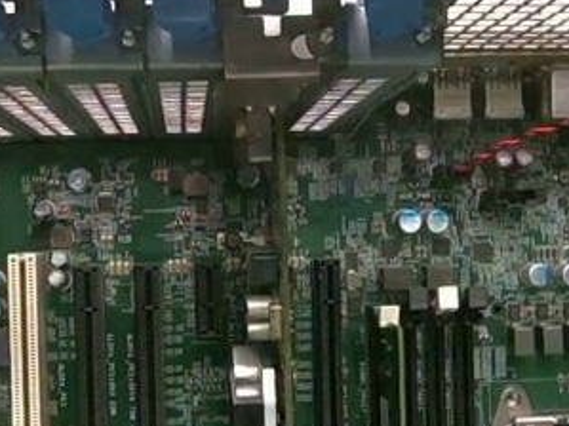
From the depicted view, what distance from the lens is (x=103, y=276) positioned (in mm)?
255

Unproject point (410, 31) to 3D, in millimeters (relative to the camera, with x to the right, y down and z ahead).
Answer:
(26, -37, 157)

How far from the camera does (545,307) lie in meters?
0.28

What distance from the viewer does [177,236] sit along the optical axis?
0.26 m

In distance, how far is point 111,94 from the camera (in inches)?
7.06

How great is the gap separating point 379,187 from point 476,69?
52mm

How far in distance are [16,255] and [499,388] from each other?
17.6 centimetres

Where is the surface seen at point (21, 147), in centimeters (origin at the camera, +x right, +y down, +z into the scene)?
(-9.1, -2.3, 25.5)

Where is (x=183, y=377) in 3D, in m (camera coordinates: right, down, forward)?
(-0.035, 0.058, 0.259)

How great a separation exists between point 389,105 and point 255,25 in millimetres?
121

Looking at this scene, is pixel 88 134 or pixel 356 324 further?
pixel 356 324

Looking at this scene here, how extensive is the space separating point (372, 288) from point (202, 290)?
0.199 ft

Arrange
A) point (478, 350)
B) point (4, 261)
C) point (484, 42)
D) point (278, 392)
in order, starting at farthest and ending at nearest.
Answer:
1. point (478, 350)
2. point (4, 261)
3. point (484, 42)
4. point (278, 392)

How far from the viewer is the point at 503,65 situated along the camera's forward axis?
0.837ft

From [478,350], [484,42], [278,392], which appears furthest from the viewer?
[478,350]

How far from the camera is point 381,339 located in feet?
0.85

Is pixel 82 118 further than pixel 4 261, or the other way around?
pixel 4 261

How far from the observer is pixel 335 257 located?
0.27 m

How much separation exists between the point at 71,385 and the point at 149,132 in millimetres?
91

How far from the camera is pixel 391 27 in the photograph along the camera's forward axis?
6.10 inches

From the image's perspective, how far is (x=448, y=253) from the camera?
0.898 feet

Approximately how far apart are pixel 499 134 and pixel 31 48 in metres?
0.18

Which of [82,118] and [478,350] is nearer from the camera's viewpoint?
[82,118]
